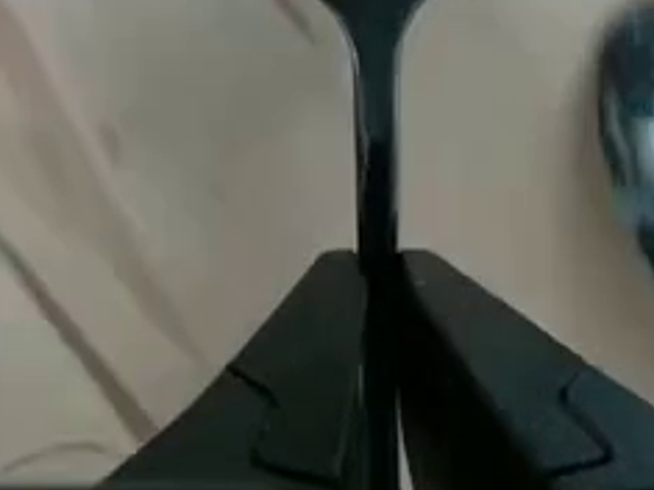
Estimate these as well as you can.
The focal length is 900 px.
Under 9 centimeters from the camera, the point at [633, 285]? no
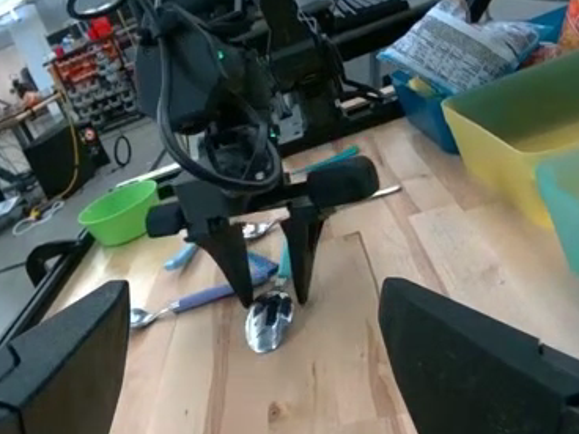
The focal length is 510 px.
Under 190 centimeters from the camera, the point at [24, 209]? no
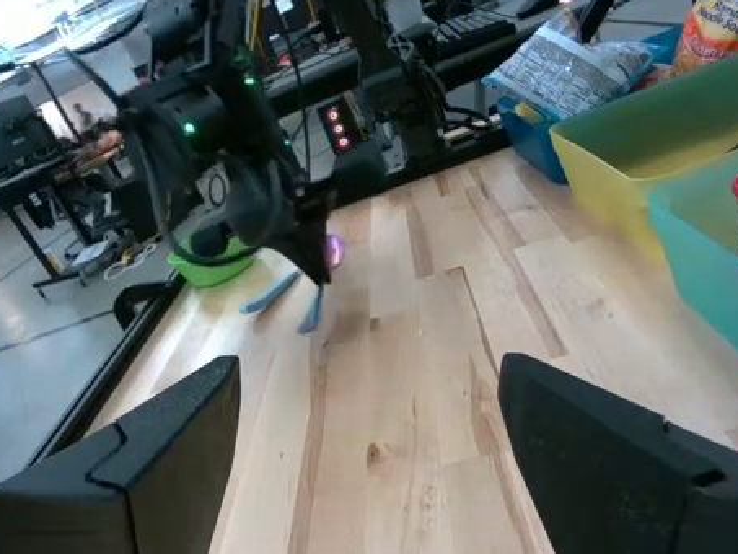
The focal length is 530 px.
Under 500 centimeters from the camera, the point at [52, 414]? yes
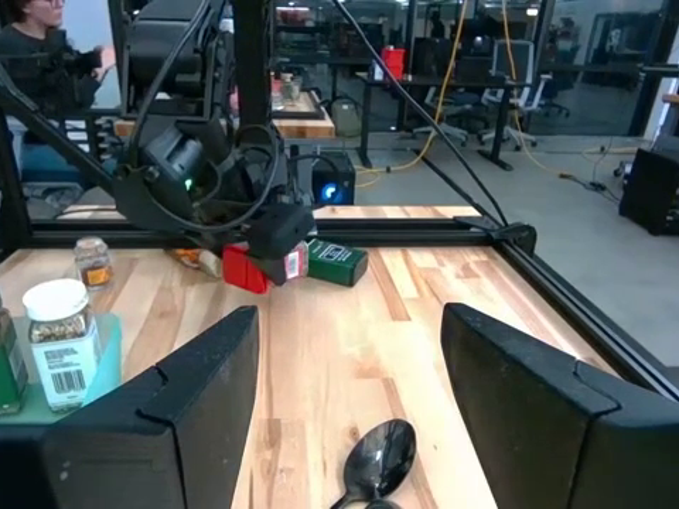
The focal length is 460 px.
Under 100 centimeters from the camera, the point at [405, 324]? yes
